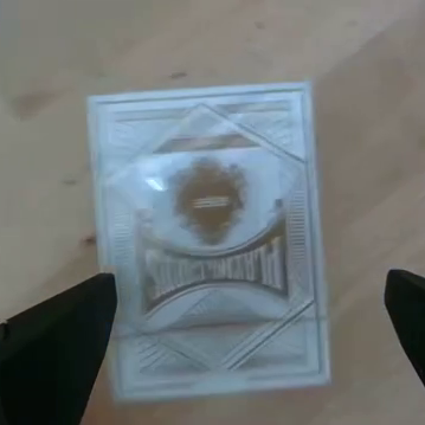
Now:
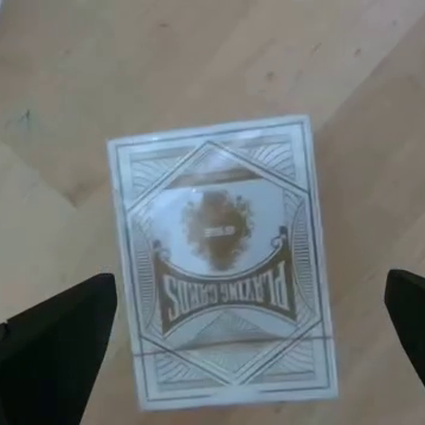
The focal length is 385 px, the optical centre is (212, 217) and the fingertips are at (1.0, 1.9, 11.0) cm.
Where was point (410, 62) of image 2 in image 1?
[403, 42]
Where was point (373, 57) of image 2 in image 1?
[368, 30]
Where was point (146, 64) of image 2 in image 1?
out of view
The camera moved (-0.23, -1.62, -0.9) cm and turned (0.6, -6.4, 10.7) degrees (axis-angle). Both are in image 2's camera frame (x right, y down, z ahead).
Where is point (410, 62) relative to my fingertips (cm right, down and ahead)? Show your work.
Match in image 1: (403, 42)
Lens distortion: small
Without the rotation = (403, 42) rotated by (-0.6, 6.4, -10.7) degrees = (420, -2)
Shift in y = -2 - 62 = -64 px
Pixels from centre = -2 - 217 = -219 px
Depth = (focal length * move down - pixels from centre * move ahead) / shift = (385 * (-1.62) - (-219) * (-0.9)) / (-64) = (-623.7 - 197.1) / (-64) = -820.8 / (-64) = 12.8 cm
Right of the camera = (x - centre x) * depth / focal length = (410 - 212) * 12.8 / 385 = 6.6 cm
Down from the camera = (y - centre y) * depth / focal length = (62 - 217) * 12.8 / 385 = -5.2 cm
Offset = (right, down, depth) - fingertips = (6.6, -5.2, 12.8) - (1.0, 1.9, 11.0) = (5.6, -7.1, 1.8) cm
Between the fingers? no
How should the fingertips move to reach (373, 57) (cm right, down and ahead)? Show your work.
Match in image 1: (368, 30)
Lens distortion: small
Without the rotation = (368, 30) rotated by (-0.6, 6.4, -10.7) degrees = (380, -5)
Shift in y = -5 - 57 = -62 px
Pixels from centre = -5 - 217 = -222 px
Depth = (focal length * move down - pixels from centre * move ahead) / shift = (385 * (-1.62) - (-222) * (-0.9)) / (-62) = (-623.7 - 199.8) / (-62) = -823.5 / (-62) = 13.3 cm
Right of the camera = (x - centre x) * depth / focal length = (373 - 212) * 13.3 / 385 = 5.6 cm
Down from the camera = (y - centre y) * depth / focal length = (57 - 217) * 13.3 / 385 = -5.5 cm
Offset = (right, down, depth) - fingertips = (5.6, -5.5, 13.3) - (1.0, 1.9, 11.0) = (4.6, -7.4, 2.3) cm
Between the fingers? no
